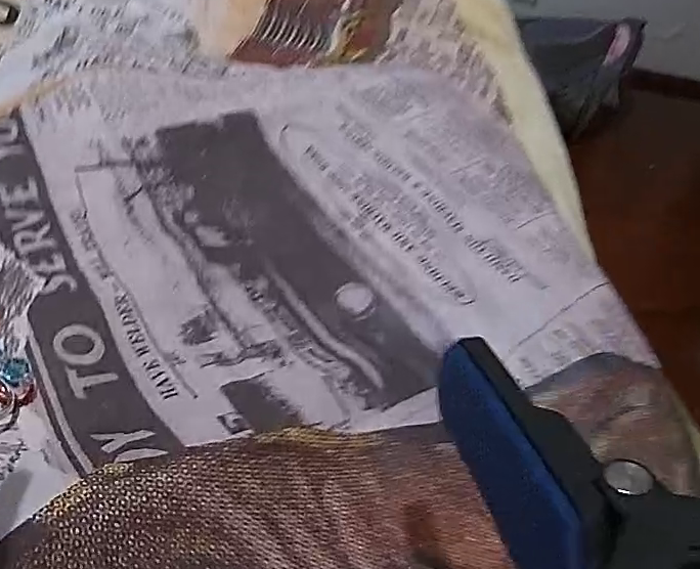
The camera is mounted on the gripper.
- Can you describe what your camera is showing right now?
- A surface covered in newspaper-style print with large lettering and a dark picture fills most of the view, with part of a gripper at the lower right and a reddish-brown floor beyond.
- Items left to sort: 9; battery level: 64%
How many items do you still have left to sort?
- 9 items
- Find the distance between the point near (317,217) and the camera.
- 0.271 m
- Say how far the point at (116,335) is from the point near (317,217).
- 0.111 m
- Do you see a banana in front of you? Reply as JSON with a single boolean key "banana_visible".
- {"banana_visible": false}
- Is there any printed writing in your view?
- Yes, there is printed writing in view.
- Tell me the distance from the viewpoint to the point at (396,327).
- 0.229 m
